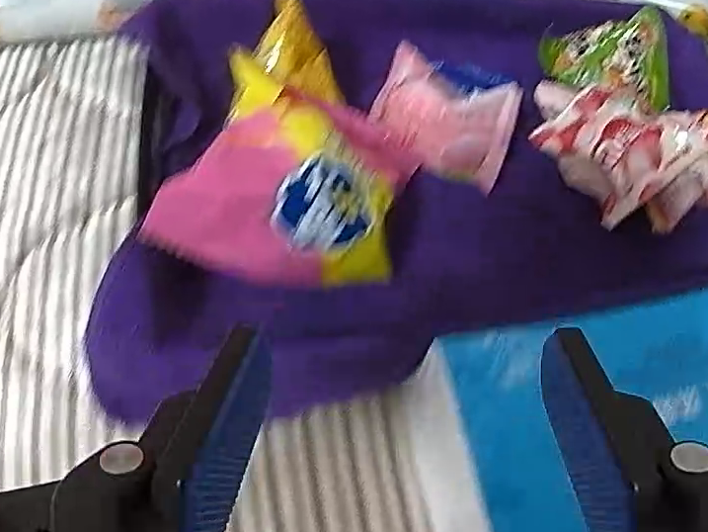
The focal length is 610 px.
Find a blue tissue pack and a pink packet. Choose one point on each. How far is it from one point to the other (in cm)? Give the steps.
Blue tissue pack: at (699, 353), depth ~ 20.0 cm
Pink packet: at (444, 121), depth ~ 27.9 cm
Difference across the image ~ 12.9 cm
Depth difference = 27.9 - 20.0 = 7.9 cm
Distance = sqrt(difference across the image**2 + depth difference**2) = sqrt(12.9**2 + 7.9**2) = 15.1 cm
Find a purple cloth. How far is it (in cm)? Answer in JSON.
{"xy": [466, 290], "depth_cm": 26.3}
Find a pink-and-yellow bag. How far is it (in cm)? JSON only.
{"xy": [276, 201], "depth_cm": 20.0}
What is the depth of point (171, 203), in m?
0.184
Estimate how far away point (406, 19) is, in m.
0.343
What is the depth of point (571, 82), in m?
0.327
